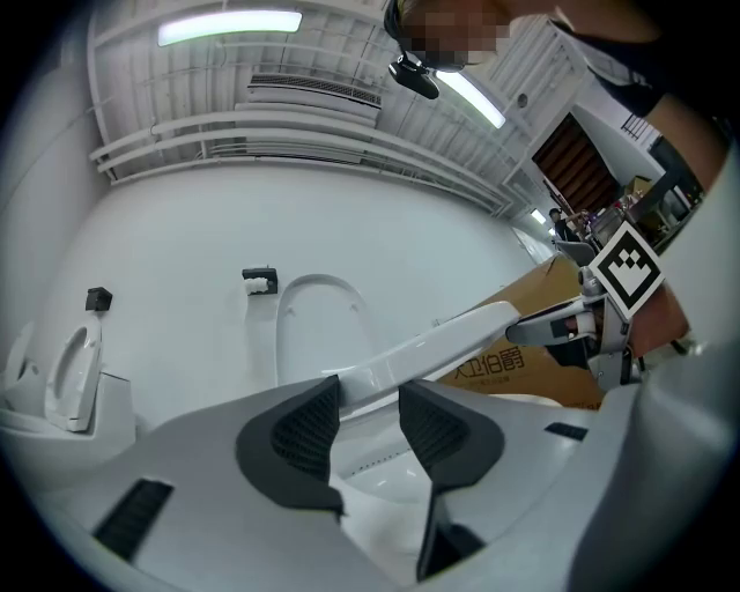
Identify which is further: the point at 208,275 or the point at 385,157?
the point at 385,157

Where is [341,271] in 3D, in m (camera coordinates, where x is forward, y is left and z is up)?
(1.055, 0.175, 0.155)

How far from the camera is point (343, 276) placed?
1.039 meters

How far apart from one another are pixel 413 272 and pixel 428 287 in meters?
0.157

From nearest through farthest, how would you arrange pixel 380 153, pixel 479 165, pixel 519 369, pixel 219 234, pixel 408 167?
1. pixel 519 369
2. pixel 219 234
3. pixel 380 153
4. pixel 408 167
5. pixel 479 165

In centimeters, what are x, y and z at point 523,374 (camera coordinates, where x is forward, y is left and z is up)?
(44.2, -50.4, -25.7)

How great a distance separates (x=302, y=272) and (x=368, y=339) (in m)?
0.570

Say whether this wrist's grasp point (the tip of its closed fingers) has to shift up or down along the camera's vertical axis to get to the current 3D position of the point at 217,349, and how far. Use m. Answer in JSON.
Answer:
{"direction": "down", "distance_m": 0.184}

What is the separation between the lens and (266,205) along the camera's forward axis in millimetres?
1110

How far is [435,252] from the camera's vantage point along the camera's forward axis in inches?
59.44

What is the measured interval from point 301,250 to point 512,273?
2.636m

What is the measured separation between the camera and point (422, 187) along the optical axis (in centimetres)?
222.4

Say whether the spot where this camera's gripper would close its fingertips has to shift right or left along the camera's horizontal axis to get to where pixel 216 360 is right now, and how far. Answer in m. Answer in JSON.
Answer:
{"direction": "left", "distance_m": 0.678}

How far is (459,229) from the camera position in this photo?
1.978 m

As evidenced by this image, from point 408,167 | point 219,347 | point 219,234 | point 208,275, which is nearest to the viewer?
point 219,347

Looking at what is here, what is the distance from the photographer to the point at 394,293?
3.662ft

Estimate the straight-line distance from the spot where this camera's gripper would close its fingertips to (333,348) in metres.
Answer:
0.519

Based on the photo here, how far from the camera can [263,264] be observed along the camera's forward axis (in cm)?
89.2

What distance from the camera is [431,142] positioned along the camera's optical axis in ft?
5.840

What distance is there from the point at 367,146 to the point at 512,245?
118.05 inches

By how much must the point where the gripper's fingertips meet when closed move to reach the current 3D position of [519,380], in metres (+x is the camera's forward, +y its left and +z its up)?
(0.340, -0.494, -0.231)

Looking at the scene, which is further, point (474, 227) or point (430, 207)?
point (474, 227)

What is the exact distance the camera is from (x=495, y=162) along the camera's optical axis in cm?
208.5

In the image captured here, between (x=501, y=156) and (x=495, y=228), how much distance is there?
4.073 feet

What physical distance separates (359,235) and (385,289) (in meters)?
0.480

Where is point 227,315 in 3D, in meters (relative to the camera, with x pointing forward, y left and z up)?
(0.701, 0.684, -0.089)

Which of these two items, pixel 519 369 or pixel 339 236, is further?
pixel 339 236
